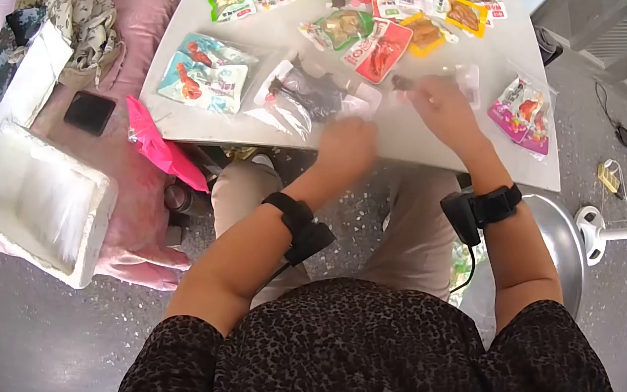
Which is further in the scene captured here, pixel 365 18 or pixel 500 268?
pixel 365 18

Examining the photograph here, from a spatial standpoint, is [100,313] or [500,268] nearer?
[500,268]

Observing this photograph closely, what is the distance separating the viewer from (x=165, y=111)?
456mm

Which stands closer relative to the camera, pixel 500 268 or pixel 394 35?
pixel 500 268

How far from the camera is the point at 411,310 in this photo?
0.244 meters

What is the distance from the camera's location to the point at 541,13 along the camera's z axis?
0.792 meters

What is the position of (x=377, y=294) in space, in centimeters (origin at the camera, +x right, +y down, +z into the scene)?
(6.1, 9.5, 27.7)

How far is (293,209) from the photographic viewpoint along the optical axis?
1.206ft

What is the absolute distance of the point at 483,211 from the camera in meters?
0.328

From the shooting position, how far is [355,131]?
1.299ft

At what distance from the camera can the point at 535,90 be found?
1.448 feet

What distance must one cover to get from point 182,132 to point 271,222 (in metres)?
0.236

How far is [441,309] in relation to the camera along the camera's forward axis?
24.9 centimetres

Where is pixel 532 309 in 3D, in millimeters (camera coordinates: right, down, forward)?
(211, 107, 220)

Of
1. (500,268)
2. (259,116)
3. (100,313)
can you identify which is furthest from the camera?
(100,313)

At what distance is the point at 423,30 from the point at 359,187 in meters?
0.520

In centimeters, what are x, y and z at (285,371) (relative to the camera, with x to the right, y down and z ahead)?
(-2.2, 12.2, 18.6)

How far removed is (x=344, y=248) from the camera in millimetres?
882

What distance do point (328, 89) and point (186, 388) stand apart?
0.406m

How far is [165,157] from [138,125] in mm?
84

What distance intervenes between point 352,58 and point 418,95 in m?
0.174

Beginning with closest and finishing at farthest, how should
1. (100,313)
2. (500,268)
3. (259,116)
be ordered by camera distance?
1. (500,268)
2. (259,116)
3. (100,313)

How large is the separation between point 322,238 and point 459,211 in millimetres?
181
